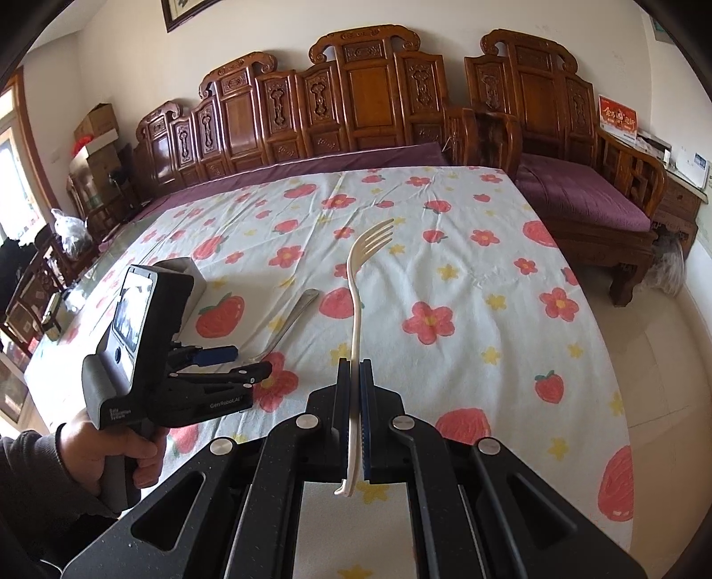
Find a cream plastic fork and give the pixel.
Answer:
(358, 311)

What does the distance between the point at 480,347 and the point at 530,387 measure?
66 mm

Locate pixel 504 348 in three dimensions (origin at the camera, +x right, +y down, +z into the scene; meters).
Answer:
(0.151, 0.048, 0.244)

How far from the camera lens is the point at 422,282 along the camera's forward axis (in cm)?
32.8

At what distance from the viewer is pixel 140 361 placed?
12.7 cm

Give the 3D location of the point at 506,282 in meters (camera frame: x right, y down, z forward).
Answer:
(0.190, -0.023, 0.304)

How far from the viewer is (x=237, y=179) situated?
119.3 cm

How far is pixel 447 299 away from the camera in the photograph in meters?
0.302

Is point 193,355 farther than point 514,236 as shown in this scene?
No

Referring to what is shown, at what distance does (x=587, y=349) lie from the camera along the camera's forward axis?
21.6 cm

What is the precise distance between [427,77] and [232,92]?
1002 mm

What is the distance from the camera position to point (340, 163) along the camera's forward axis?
3.356ft

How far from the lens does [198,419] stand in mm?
155

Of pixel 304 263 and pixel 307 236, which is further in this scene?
pixel 307 236

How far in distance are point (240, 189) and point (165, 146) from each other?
4.248 feet

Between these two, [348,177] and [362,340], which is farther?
[348,177]

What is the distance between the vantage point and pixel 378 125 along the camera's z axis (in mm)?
1065

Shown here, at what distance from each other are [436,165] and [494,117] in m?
0.298
